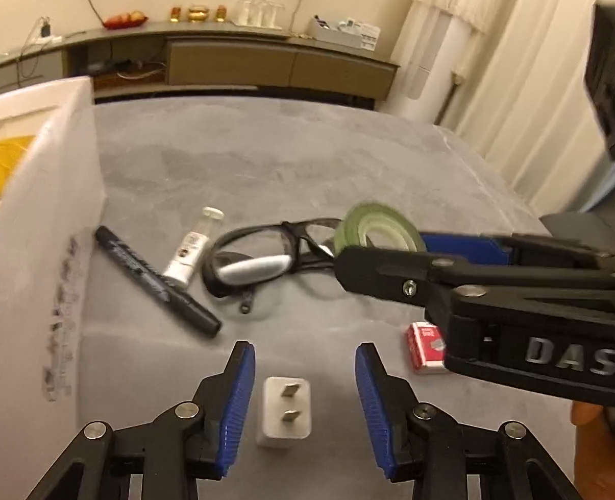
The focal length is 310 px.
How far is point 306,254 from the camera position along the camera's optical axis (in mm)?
244

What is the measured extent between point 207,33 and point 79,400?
142.5cm

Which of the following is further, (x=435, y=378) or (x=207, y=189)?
(x=207, y=189)

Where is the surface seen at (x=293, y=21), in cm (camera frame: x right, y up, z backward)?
(-6.9, 128.1, -142.2)

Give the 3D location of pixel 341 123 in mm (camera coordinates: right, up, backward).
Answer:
(55, 206, -483)

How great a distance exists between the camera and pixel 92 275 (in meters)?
0.196

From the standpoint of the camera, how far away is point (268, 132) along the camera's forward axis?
40.1 centimetres

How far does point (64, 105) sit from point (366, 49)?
6.068 feet

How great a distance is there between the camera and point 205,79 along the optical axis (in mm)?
1218

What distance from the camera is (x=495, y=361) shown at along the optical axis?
2.09 inches

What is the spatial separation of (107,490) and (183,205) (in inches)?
9.88

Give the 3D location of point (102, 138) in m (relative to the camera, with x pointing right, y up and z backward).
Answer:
(-0.258, 0.147, -0.321)

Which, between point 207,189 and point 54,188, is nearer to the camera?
point 54,188

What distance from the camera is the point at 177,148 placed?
0.331 metres

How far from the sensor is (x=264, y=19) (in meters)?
1.242

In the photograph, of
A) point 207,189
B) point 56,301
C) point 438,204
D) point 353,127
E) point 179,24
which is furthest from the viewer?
point 179,24

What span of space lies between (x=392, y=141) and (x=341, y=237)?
1.343 ft

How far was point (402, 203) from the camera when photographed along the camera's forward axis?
1.167 feet

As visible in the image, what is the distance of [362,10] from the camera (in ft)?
4.766

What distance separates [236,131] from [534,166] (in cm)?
162.7

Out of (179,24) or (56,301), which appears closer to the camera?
(56,301)

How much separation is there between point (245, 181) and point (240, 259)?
120 mm

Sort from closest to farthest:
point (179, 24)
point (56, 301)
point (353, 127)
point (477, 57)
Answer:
1. point (56, 301)
2. point (353, 127)
3. point (179, 24)
4. point (477, 57)
